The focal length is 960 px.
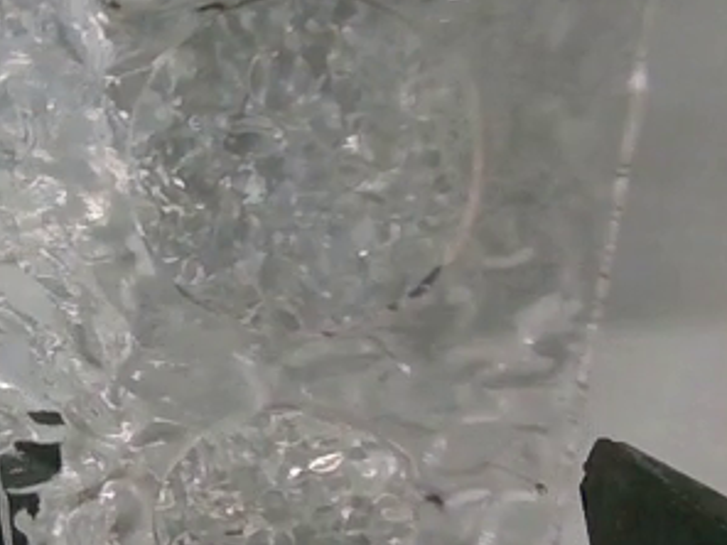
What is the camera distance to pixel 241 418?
0.402ft

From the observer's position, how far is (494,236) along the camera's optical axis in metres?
0.12

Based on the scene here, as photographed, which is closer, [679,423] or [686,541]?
[686,541]

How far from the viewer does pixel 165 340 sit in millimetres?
118

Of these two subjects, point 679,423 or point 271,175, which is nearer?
point 271,175

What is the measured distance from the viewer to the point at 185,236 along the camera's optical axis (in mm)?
115

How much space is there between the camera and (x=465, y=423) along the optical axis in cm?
12.6

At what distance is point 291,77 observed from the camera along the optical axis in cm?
11.1

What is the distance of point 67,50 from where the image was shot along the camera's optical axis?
108 mm

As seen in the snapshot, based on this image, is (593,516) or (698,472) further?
(698,472)

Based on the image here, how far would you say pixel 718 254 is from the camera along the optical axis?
0.684 feet

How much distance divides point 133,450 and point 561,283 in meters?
0.06

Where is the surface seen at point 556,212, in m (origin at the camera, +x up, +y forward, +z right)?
(0.007, 0.119, 0.023)

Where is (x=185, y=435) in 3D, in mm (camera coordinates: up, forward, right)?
(-21, 123, -23)

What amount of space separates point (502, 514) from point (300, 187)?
0.05 metres

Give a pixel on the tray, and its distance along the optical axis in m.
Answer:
(303,123), 0.112 m
